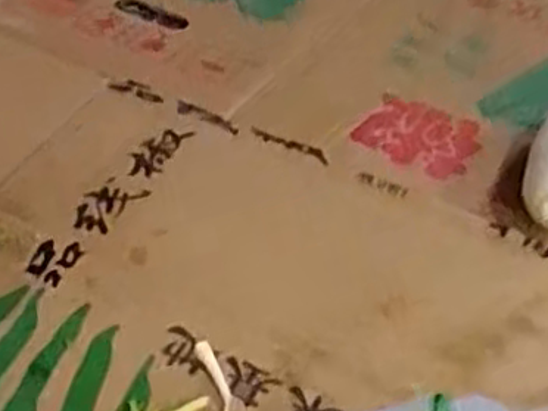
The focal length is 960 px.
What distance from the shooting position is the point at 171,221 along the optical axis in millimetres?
697

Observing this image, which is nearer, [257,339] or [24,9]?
[257,339]

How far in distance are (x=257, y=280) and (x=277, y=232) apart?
0.05 meters

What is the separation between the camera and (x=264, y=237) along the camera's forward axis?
68.2 centimetres

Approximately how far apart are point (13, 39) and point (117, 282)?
33.3 centimetres

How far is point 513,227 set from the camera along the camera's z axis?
706 mm

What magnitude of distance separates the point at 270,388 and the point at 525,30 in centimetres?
46.0

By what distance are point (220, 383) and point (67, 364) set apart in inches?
3.81

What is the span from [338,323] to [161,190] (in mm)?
173

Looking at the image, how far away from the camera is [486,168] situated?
29.85 inches

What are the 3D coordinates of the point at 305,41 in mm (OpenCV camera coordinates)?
(29, -154, 906)

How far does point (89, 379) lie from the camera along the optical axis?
59.6 centimetres

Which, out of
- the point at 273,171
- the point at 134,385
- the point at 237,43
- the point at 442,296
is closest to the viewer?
the point at 134,385

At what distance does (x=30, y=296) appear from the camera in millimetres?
641

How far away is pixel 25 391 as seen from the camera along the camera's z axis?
0.59 meters

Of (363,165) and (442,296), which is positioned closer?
(442,296)

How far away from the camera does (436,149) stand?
0.78 meters

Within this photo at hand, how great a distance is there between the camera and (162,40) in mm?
864

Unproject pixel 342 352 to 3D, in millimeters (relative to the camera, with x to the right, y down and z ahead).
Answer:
(42, 93, 625)

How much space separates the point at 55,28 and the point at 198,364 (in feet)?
1.36

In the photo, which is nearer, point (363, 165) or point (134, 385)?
point (134, 385)

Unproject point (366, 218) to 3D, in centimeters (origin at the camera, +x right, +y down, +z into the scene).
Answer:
(6.5, 0.9, 70.5)

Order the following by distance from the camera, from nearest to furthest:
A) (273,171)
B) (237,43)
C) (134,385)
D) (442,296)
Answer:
(134,385)
(442,296)
(273,171)
(237,43)
